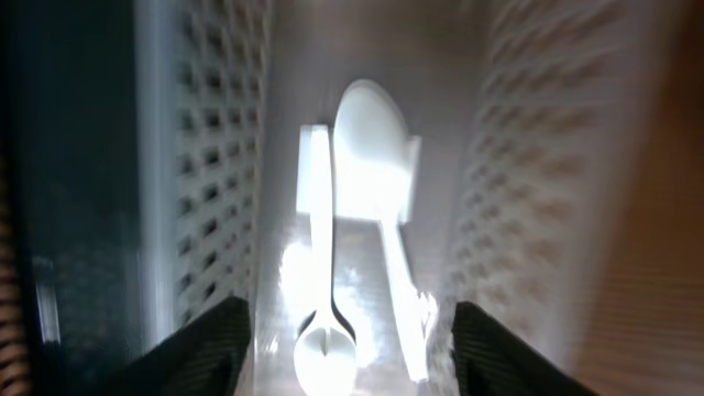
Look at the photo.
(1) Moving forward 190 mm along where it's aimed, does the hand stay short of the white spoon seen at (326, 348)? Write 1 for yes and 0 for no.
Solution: 0
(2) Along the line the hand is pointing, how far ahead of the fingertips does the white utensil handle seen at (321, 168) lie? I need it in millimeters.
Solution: 99
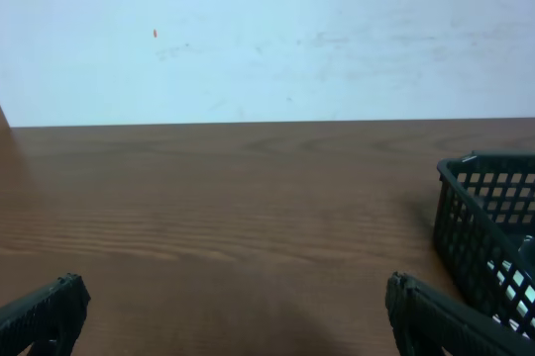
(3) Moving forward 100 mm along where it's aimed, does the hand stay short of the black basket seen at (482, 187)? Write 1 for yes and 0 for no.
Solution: 1
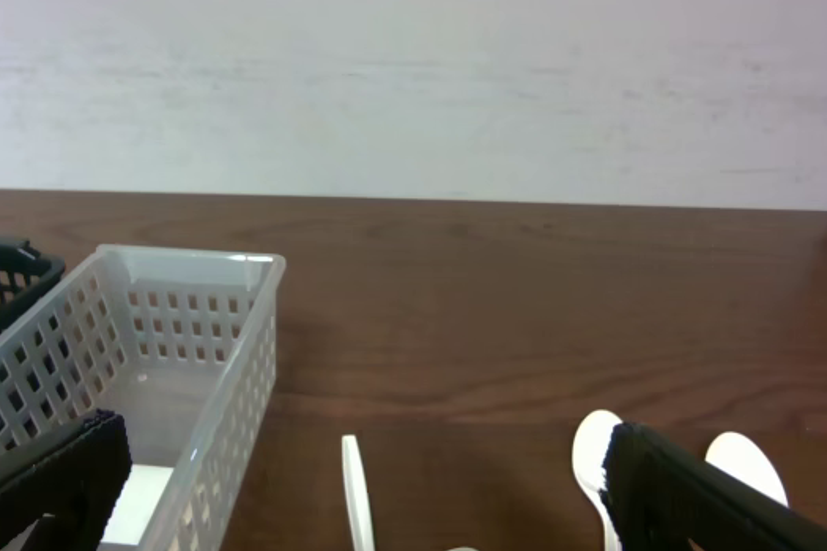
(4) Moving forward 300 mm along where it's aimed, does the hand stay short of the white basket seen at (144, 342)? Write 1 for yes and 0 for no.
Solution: 0
